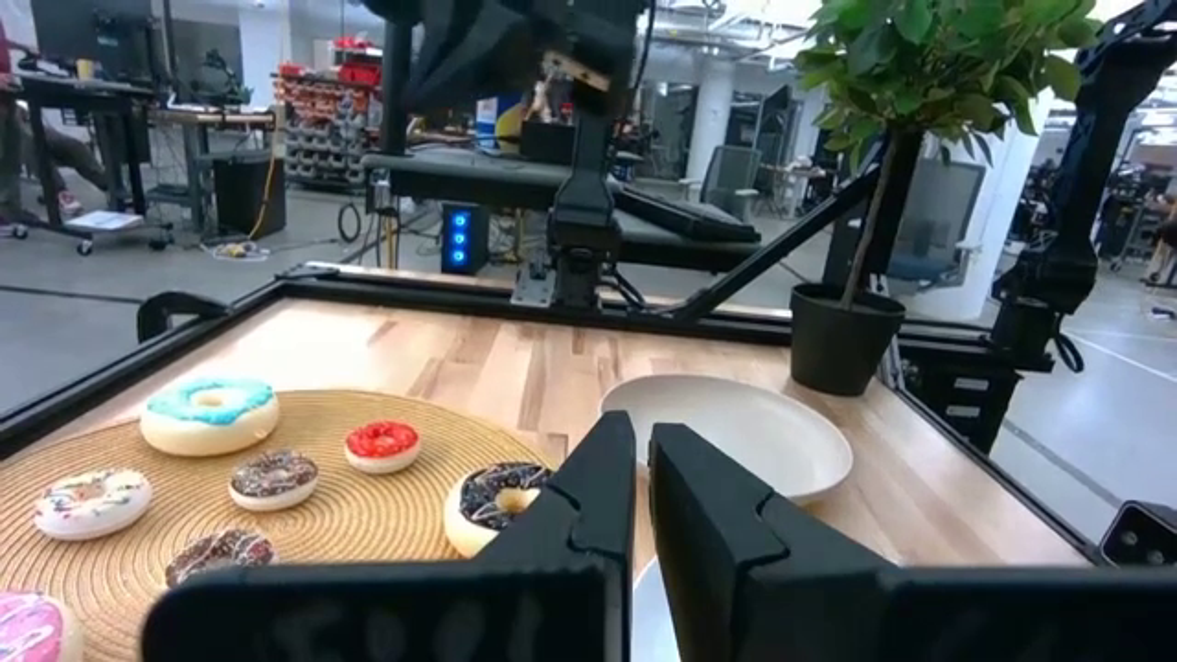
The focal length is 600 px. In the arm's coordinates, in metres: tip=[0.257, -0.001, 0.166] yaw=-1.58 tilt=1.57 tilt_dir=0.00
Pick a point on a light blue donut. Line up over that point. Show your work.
Light blue donut: pixel (210, 412)
Where the gripper would land: below the image
Error right in the image ≈ -0.271 m
Error up in the image ≈ 0.283 m
Image right, in the arm's axes = (cos(yaw), sin(yaw)) = (cos(-1.58), sin(-1.58)) = (-0.009, -1.000)
Image up, in the arm's axes = (-sin(yaw), cos(yaw)) = (1.000, -0.009)
Move = error right × image right + error up × image up = -0.271 × (-0.009, -1.000) + 0.283 × (1.000, -0.009) = (0.285, 0.268) m
New position = tip + move = (0.257, -0.001) + (0.285, 0.268) = (0.542, 0.267) m
Distance to move = √(0.285² + 0.268²) = 0.391 m
Already lined up (within 0.02 m)? 0.391 ≥ 0.02, so no
